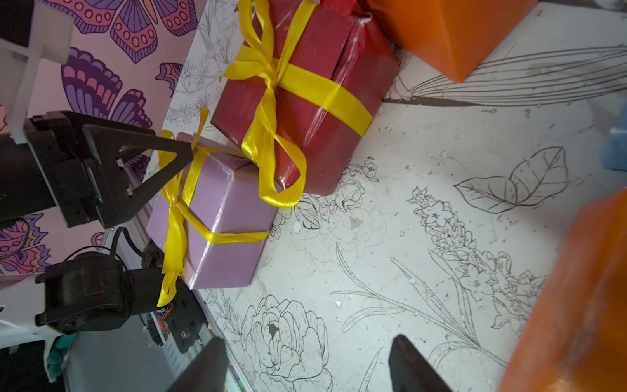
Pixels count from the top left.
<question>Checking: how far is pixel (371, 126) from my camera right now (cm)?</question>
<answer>About 26.0 cm</answer>
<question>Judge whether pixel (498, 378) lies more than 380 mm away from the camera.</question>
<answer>No</answer>
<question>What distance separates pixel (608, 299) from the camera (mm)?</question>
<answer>About 106 mm</answer>
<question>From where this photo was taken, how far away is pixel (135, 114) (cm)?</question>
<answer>About 55.5 cm</answer>
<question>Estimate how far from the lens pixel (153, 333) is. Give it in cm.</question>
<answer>About 44.6 cm</answer>
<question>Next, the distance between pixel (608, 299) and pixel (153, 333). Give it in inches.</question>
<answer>About 21.9 in</answer>
